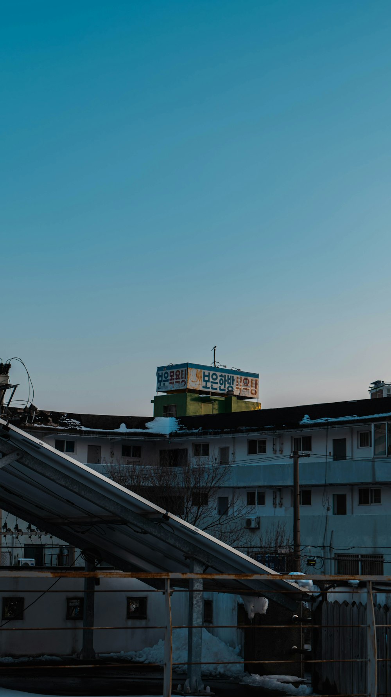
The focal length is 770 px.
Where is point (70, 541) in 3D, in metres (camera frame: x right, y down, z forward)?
(-3.36, 5.16, 20.64)

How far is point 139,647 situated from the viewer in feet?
75.8

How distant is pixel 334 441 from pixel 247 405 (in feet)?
96.3

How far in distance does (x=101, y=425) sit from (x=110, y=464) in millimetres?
5096

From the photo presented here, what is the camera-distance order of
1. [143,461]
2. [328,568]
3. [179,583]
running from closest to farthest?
[179,583] < [328,568] < [143,461]

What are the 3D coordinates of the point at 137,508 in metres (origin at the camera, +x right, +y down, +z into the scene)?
(-1.14, 3.12, 15.07)

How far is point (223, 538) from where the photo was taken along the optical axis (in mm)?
48031

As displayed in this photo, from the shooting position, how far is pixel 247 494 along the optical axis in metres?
52.7

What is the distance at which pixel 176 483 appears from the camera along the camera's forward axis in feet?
168

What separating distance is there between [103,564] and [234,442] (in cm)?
2795

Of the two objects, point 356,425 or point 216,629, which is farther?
point 356,425

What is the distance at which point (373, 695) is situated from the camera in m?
10.8

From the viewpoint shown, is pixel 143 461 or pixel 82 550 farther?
pixel 143 461

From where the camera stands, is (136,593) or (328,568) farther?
(328,568)

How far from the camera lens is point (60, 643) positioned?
22234 mm

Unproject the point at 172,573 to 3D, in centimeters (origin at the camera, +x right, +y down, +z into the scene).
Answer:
(-28, 277, 948)

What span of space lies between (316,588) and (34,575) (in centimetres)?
964

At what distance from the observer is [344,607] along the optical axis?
14898mm

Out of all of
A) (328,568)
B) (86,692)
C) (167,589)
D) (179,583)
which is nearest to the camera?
(167,589)

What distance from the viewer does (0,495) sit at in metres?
19.7

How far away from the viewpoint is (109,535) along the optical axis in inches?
722

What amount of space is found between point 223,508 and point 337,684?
3886 cm

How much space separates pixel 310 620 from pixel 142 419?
43656 mm
